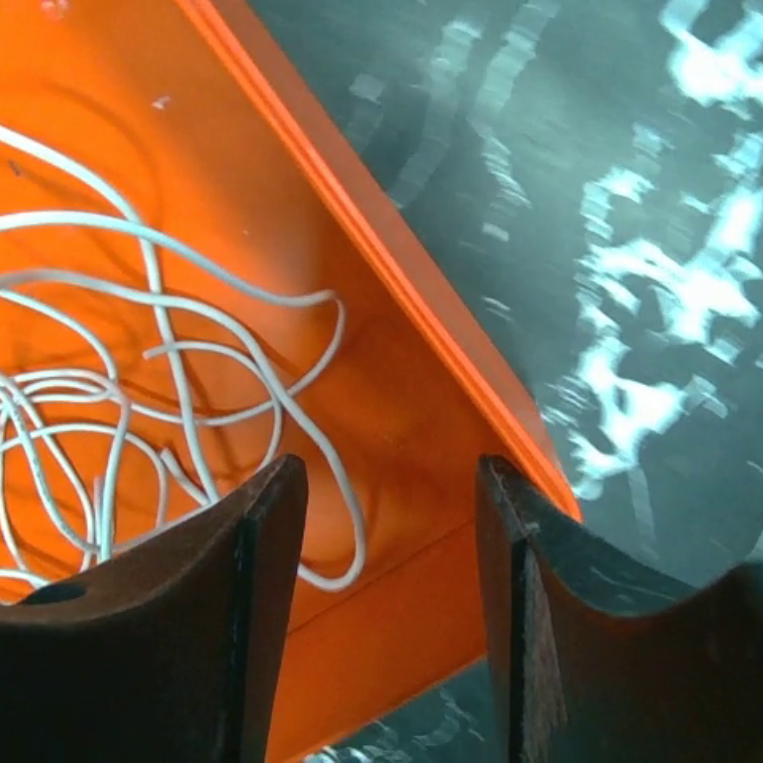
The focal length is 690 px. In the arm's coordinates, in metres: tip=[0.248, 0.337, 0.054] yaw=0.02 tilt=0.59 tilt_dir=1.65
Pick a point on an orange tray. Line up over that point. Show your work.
Orange tray: at (189, 115)
Where the gripper would land: (396, 414)
Error right in the picture ~ -0.048 m
Error up in the picture ~ 0.075 m
Picture right, in the arm's axes = (cos(yaw), sin(yaw)) = (cos(0.02), sin(0.02)) = (1.000, 0.020)
Picture up, in the arm's axes = (-sin(yaw), cos(yaw)) = (-0.020, 1.000)
Move = error right * picture right + error up * picture up = -0.048 * (1.000, 0.020) + 0.075 * (-0.020, 1.000) = (-0.050, 0.074) m
Target = tip + move = (0.248, 0.337) + (-0.050, 0.074) = (0.198, 0.411) m
Distance to move = sqrt((-0.050)**2 + 0.074**2) = 0.089 m
Lined up before moving (within 0.02 m)? 0.089 >= 0.02, so no
